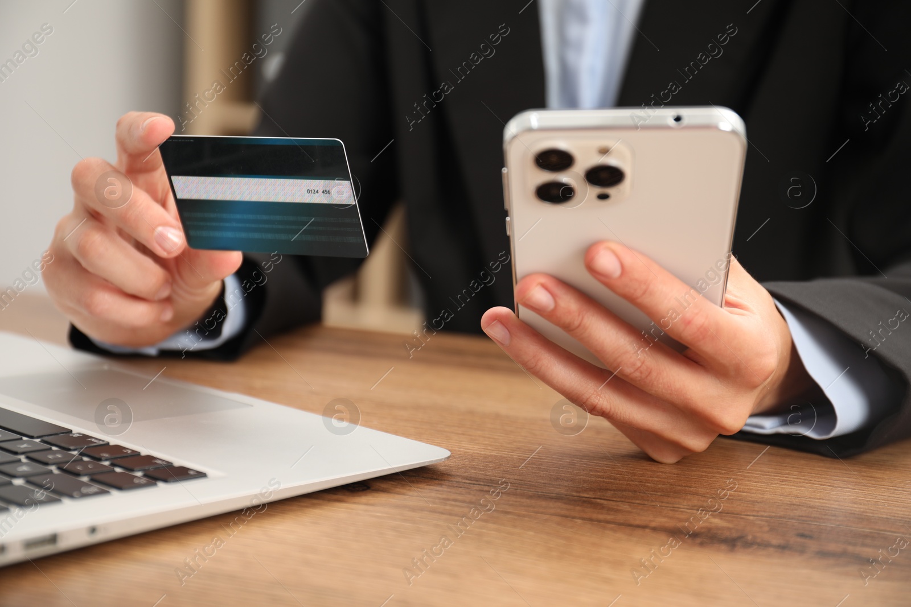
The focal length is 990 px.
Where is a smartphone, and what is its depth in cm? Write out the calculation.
Position in the image: (623, 201)
Edge pixels: (507, 214), (740, 185)
Size in the image = √((740 − 507)² + (214 − 185)²) = 235 px
True size ≈ 7.8 cm
Depth = focal length × true size / size in the image = 990 × 7.8 / 235 = 32.9 cm
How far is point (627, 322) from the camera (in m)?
0.367
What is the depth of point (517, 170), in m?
0.327
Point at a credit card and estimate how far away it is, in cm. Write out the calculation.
Position in the image: (264, 195)
Edge pixels: (166, 171), (359, 215)
Size in the image = √((359 − 166)² + (215 − 171)²) = 198 px
True size ≈ 8.0 cm
Depth = focal length × true size / size in the image = 990 × 8.0 / 198 = 40.0 cm
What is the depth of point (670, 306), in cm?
33.9
